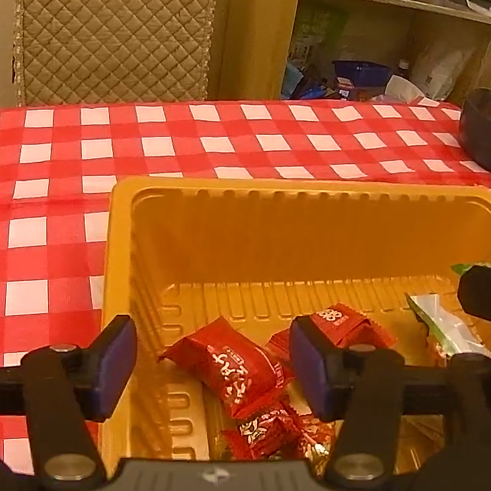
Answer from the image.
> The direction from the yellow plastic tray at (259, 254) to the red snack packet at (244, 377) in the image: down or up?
down
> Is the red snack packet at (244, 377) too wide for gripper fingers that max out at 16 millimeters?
yes
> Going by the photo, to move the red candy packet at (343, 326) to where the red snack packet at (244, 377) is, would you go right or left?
left
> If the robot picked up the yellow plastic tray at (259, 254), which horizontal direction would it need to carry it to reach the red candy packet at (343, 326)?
right
